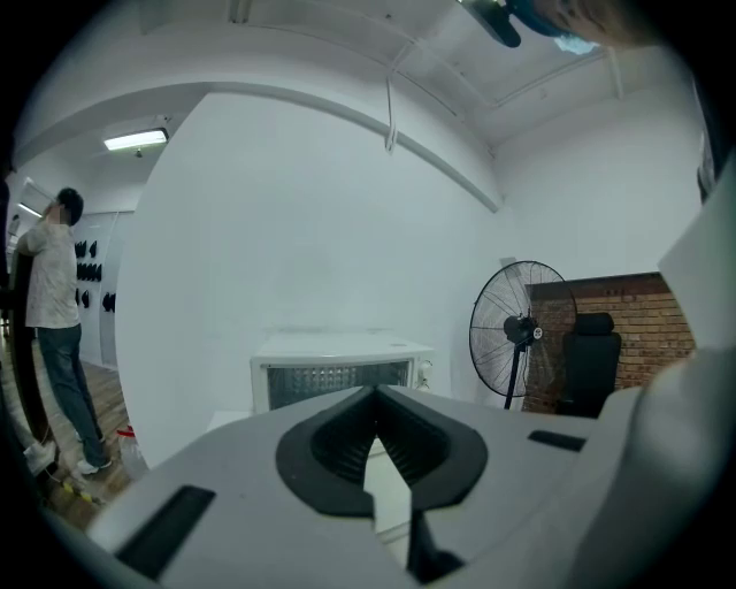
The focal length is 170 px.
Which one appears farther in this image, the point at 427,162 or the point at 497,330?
the point at 427,162

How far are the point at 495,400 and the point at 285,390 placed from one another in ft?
5.78

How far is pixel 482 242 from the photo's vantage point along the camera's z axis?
1.17 m

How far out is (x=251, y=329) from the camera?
489 millimetres

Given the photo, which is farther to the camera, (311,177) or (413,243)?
(413,243)

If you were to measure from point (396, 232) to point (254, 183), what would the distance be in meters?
0.61

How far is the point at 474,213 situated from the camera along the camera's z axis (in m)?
1.15

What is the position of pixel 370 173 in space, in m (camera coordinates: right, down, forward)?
(0.005, -0.582, 0.721)

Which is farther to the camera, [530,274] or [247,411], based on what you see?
[530,274]

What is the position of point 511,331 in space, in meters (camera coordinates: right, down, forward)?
(0.800, 0.206, 0.813)

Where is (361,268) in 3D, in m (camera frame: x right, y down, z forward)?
(-0.033, -0.108, 0.681)

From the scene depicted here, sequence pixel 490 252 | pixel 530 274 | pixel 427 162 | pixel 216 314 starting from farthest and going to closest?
1. pixel 490 252
2. pixel 427 162
3. pixel 530 274
4. pixel 216 314

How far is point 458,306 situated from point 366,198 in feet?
2.56

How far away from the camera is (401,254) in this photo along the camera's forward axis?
30.64 inches

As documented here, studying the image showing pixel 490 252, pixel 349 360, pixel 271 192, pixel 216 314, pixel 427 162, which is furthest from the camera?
pixel 490 252

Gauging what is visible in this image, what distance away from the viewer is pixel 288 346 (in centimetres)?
36.8

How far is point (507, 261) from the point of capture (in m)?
1.30

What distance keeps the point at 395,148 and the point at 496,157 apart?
1.64m

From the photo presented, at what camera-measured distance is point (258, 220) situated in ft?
1.66

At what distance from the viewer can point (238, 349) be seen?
1.527 feet

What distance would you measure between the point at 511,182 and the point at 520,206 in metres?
0.32

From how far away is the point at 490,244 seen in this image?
1240mm

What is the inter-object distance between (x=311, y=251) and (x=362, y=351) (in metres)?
0.40
